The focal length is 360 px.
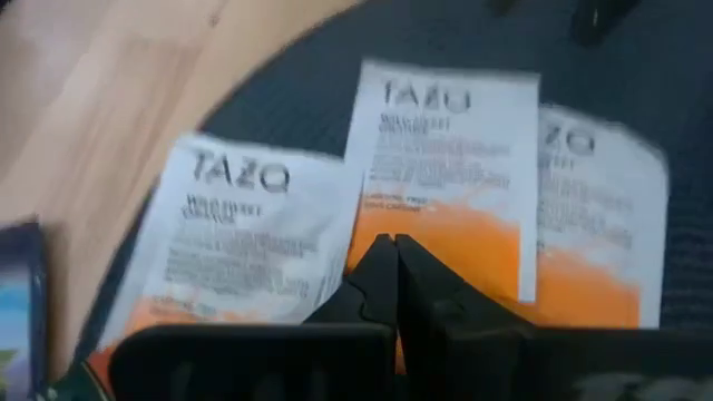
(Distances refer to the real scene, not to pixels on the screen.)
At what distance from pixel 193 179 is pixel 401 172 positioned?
0.070 meters

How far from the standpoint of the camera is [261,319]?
0.107 meters

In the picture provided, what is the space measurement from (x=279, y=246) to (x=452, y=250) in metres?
0.055

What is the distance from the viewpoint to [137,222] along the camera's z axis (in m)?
0.120

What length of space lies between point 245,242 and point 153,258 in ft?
0.094

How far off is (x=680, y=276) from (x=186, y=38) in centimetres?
20.1

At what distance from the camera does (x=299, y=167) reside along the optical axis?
12.4cm

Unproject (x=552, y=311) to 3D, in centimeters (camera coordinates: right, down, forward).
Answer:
(6.0, 3.5, 11.0)

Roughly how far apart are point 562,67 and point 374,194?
9.4cm

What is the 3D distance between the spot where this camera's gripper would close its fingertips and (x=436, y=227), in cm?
2.0

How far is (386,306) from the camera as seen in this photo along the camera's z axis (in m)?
0.067

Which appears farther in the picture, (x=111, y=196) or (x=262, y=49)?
(x=262, y=49)

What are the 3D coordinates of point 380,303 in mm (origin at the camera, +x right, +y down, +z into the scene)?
(5, 20, 68)

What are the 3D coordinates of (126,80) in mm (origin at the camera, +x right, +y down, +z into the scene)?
(-90, -46, 143)

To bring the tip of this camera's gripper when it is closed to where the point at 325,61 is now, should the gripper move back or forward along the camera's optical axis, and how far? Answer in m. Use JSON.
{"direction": "forward", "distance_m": 0.034}

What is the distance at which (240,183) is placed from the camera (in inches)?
4.77

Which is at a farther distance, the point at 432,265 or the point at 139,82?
the point at 139,82

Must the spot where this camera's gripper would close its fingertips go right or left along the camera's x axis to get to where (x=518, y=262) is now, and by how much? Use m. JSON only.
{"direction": "right", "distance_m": 0.041}

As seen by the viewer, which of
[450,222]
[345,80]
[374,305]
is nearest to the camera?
[374,305]

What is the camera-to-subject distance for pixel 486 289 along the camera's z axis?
4.39 inches

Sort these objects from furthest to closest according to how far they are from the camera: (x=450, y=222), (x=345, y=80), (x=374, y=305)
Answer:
(x=345, y=80) > (x=450, y=222) > (x=374, y=305)

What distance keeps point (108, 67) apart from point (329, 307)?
143mm

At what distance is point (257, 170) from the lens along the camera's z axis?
0.403ft

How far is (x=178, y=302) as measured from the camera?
0.351 ft

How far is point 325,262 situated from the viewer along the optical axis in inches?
4.44

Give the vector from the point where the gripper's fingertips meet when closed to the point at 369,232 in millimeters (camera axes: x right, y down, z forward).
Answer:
(-6, -8, 7)

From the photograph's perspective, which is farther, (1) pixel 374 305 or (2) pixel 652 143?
(2) pixel 652 143
